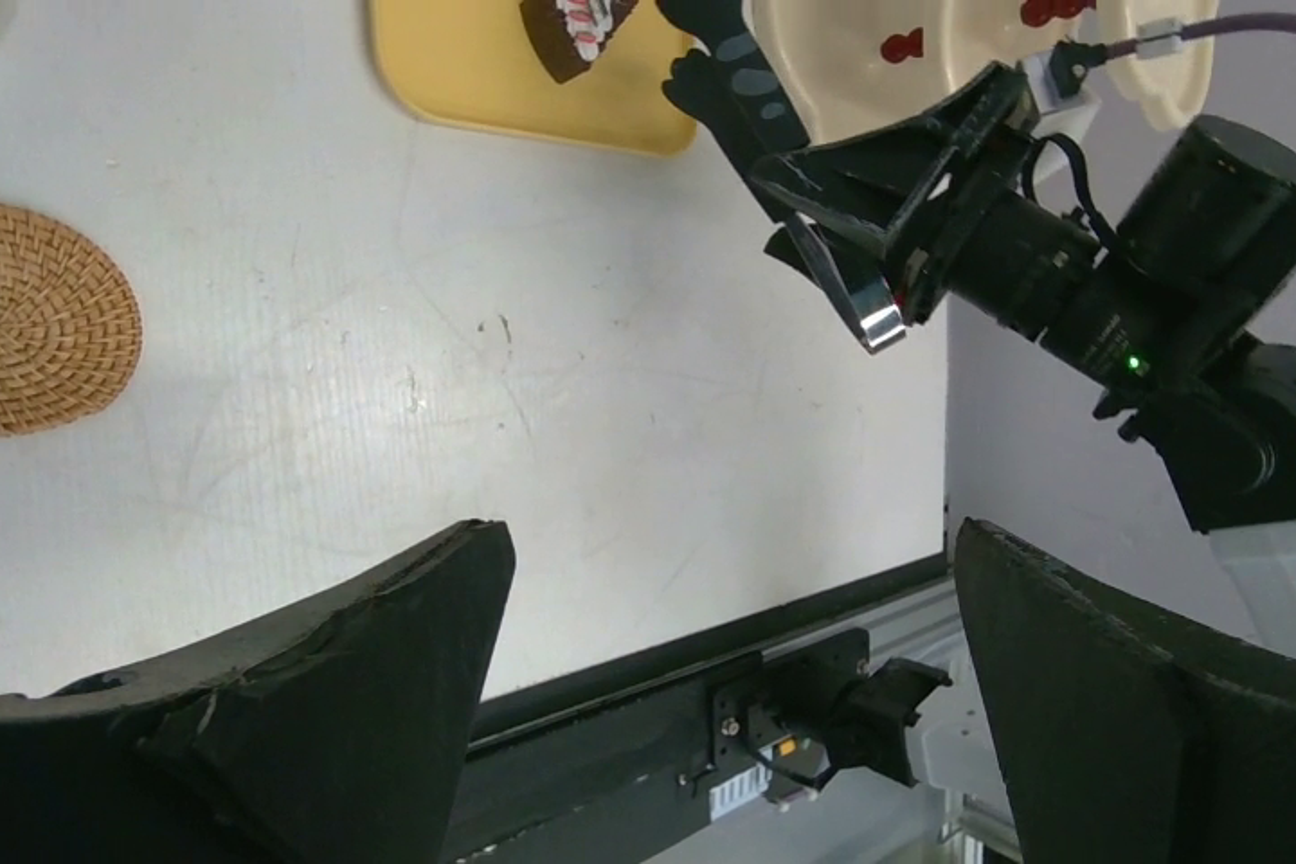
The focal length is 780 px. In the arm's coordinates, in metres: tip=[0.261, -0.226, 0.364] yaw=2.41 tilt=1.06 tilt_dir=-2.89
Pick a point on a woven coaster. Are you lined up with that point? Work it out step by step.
Woven coaster: pixel (49, 305)
Spot straight below the gripper: (264, 445)
Gap right in the picture ≈ -0.081 m
Gap up in the picture ≈ 0.065 m
Picture right, in the arm's axes = (cos(yaw), sin(yaw)) = (cos(2.41), sin(2.41)) = (-0.744, 0.668)
Picture up, in the arm's axes = (-sin(yaw), cos(yaw)) = (-0.668, -0.744)
Move = gap right × picture right + gap up × picture up = -0.081 × (-0.744, 0.668) + 0.065 × (-0.668, -0.744) = (0.017, -0.102) m
Target = tip + move = (0.261, -0.226) + (0.017, -0.102) = (0.278, -0.328) m
Length of the move = √(0.017² + (-0.102)²) = 0.103 m
Lined up (within 0.02 m)? 0.103 ≥ 0.02, so no
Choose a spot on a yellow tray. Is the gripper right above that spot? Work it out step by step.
Yellow tray: pixel (458, 62)
Spot straight below the gripper: (264, 445)
Gap right in the picture ≈ 0.103 m
Gap up in the picture ≈ 0.216 m
Picture right, in the arm's axes = (cos(yaw), sin(yaw)) = (cos(2.41), sin(2.41)) = (-0.744, 0.668)
Picture up, in the arm's axes = (-sin(yaw), cos(yaw)) = (-0.668, -0.744)
Move = gap right × picture right + gap up × picture up = 0.103 × (-0.744, 0.668) + 0.216 × (-0.668, -0.744) = (-0.221, -0.092) m
Target = tip + move = (0.261, -0.226) + (-0.221, -0.092) = (0.040, -0.318) m
Length of the move = √((-0.221)² + (-0.092)²) = 0.239 m
Lined up (within 0.02 m)? 0.239 ≥ 0.02, so no
